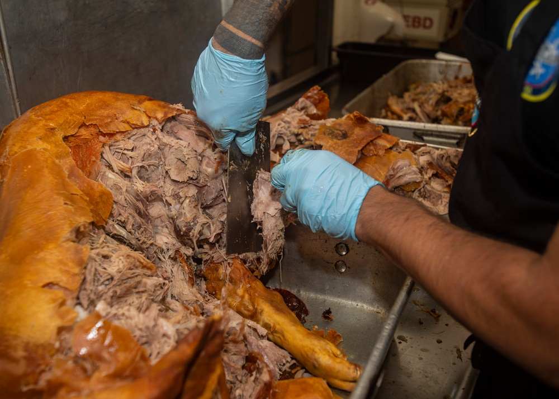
Question: Range to the surface at <132, 119>?
Answer: 95.2 cm

Question: How far is the metal cleaver blade seen at <244, 193> from me, looking through this camera?
Answer: 99.5 cm

Question: Quick one: the surface at <497, 267> nearer the lens than the surface at <244, 161>? True or false?
Answer: true

Question: Judging from the image, how far is the blue nitrile glove seen at <230, 96> from the metal cleaver blade seen at <244, 193>?
Answer: 14.1 cm

Question: I want to know how far the blue nitrile glove seen at <230, 96> is from the camera.
Answer: 94.0 cm

Question: Tell me the distance between the camera and the surface at <219, 153>.
Answer: 101.5 cm

Question: How far off is the surface at <497, 267> from the surface at <244, 161>?
Answer: 42.2 cm

